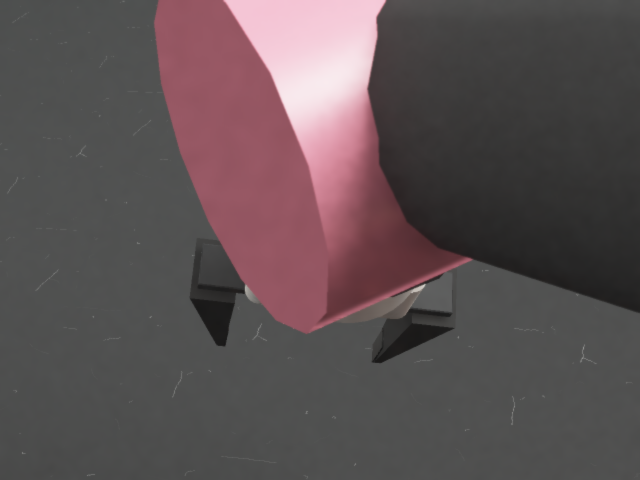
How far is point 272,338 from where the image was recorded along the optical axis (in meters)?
0.791

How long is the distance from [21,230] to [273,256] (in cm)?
64.4

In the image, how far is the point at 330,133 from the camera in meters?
0.278

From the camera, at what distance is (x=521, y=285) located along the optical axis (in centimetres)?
81.0

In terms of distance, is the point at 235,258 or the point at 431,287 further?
the point at 431,287

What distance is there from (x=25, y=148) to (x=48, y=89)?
0.359 feet

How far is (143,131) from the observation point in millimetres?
1037

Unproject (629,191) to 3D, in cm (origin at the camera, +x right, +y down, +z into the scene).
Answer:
(5.6, -0.9, 20.3)

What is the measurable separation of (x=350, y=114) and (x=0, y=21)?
42.04 inches

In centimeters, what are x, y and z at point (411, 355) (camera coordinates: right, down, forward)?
(6.2, 7.8, 76.3)

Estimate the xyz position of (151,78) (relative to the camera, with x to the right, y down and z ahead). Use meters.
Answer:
(-0.166, -0.159, 1.118)

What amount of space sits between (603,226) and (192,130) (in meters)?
0.170

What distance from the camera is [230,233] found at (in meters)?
0.357

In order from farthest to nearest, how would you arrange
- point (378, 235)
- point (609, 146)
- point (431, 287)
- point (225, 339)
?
1. point (225, 339)
2. point (431, 287)
3. point (378, 235)
4. point (609, 146)

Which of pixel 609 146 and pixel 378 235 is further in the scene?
pixel 378 235

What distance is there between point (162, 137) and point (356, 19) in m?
0.754

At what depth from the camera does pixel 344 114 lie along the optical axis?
280 millimetres

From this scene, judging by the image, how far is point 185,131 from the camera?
1.180 ft

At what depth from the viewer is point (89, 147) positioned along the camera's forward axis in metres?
1.023

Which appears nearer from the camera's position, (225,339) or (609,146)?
(609,146)

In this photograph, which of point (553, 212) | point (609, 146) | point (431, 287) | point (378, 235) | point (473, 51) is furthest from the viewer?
point (431, 287)

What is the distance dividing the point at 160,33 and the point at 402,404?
430 mm

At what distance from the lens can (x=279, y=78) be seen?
275mm
